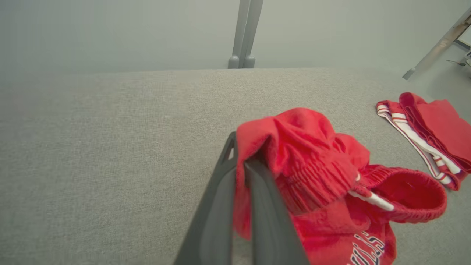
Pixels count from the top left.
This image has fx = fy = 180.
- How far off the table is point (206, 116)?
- 0.0 cm
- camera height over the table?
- 19.7 cm
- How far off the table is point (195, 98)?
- 0.0 cm
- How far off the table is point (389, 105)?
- 1.7 cm
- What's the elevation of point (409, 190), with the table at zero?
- 7.0 cm
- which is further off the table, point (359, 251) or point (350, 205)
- Point (350, 205)
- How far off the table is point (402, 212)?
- 7.6 cm
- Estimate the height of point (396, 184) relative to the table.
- 6.9 cm
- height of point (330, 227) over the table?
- 5.7 cm
